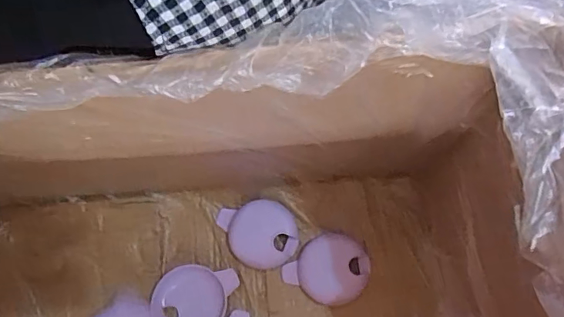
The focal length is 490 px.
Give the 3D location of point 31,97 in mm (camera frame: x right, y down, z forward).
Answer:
(-165, -40, 322)

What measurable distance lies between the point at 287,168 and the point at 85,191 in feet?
0.863

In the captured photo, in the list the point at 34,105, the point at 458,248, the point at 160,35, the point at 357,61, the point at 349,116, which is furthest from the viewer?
the point at 458,248

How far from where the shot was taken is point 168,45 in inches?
11.15

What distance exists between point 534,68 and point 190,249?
46.5cm

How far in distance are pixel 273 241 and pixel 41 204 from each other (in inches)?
11.82

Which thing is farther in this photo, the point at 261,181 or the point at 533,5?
the point at 261,181

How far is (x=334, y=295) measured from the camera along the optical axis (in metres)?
0.588

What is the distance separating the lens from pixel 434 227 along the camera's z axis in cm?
59.4

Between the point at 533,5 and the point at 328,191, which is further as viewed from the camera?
the point at 328,191

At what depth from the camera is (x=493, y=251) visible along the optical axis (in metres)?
0.450

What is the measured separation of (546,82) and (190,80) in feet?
0.685

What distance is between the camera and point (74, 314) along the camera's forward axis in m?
0.607

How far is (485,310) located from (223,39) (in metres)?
0.373

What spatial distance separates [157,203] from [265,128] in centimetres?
25.7

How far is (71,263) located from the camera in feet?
2.038

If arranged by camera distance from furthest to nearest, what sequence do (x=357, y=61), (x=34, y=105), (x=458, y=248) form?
(x=458, y=248) → (x=34, y=105) → (x=357, y=61)

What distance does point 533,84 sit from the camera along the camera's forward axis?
0.948 ft

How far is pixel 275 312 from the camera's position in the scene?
604 millimetres

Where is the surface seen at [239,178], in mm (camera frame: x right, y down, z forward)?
(-54, 26, 621)

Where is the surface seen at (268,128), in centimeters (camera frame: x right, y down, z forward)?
(-1.2, -2.7, 44.0)

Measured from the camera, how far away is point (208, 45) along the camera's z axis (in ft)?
0.977

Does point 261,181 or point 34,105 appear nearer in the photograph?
point 34,105
